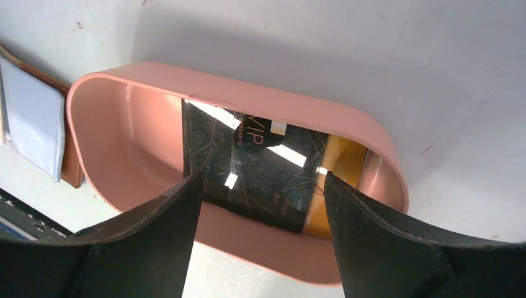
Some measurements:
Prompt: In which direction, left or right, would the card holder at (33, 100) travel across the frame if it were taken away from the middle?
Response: Left

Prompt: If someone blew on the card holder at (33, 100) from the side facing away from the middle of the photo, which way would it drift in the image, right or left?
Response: Right

